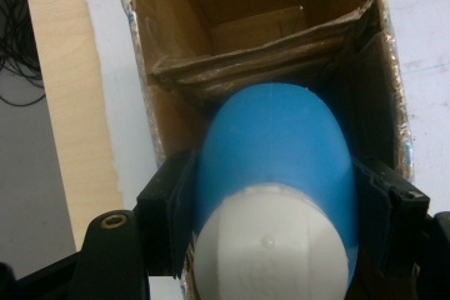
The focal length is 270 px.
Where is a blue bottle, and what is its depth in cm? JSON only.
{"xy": [276, 201], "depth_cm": 6.2}
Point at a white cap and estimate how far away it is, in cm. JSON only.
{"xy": [270, 251], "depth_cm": 5.4}
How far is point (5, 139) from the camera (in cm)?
107.3
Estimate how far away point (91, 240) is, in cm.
6.0
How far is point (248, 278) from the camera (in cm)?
5.4
